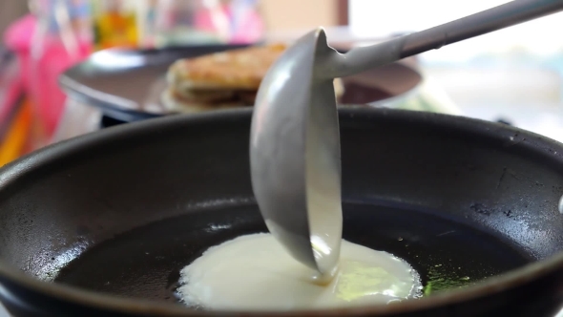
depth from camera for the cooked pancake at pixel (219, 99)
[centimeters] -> Depth: 62.4cm.
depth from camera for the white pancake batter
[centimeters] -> Depth: 41.8cm.
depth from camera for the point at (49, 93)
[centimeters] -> Depth: 82.9cm.
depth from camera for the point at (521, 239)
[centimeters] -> Depth: 43.8cm.
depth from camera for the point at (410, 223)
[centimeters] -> Depth: 45.9cm.
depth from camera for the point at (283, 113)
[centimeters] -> Depth: 39.8cm.
